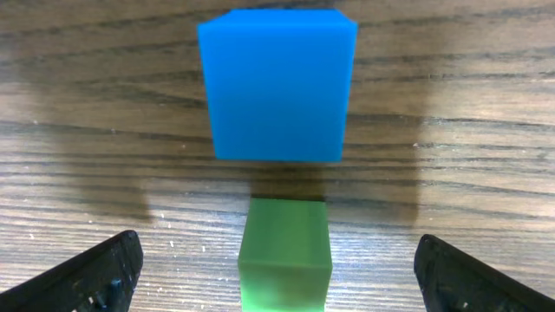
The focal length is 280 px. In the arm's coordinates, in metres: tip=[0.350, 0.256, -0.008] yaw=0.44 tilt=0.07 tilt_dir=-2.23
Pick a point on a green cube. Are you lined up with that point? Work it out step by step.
Green cube: pixel (286, 254)
Spot straight below the gripper: (277, 246)
Offset right in the image ≈ 0.003 m
Offset up in the image ≈ 0.014 m (as if seen from straight overhead; perspective puts the point's pixel below the landing spot)
Image right, in the arm's axes = (cos(yaw), sin(yaw)) = (cos(0.44), sin(0.44)) = (0.905, 0.426)
Image up, in the arm's axes = (-sin(yaw), cos(yaw)) = (-0.426, 0.905)
Move = offset right · image right + offset up · image up = 0.003 · (0.905, 0.426) + 0.014 · (-0.426, 0.905) = (-0.003, 0.014) m
Target = tip + move = (0.350, 0.256) + (-0.003, 0.014) = (0.347, 0.270) m
Length of the move = √((-0.003)² + 0.014²) = 0.014 m
Lined up (within 0.02 m)? 0.014 < 0.02, so yes
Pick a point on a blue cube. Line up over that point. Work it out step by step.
Blue cube: pixel (278, 52)
Spot straight below the gripper: (277, 246)
Offset right in the image ≈ 0.001 m
Offset up in the image ≈ 0.068 m
Image right, in the arm's axes = (cos(yaw), sin(yaw)) = (cos(0.44), sin(0.44)) = (0.905, 0.426)
Image up, in the arm's axes = (-sin(yaw), cos(yaw)) = (-0.426, 0.905)
Move = offset right · image right + offset up · image up = 0.001 · (0.905, 0.426) + 0.068 · (-0.426, 0.905) = (-0.028, 0.062) m
Target = tip + move = (0.350, 0.256) + (-0.028, 0.062) = (0.322, 0.318) m
Length of the move = √((-0.028)² + 0.062²) = 0.068 m
Lined up before the move (within 0.02 m)? 0.068 ≥ 0.02, so no
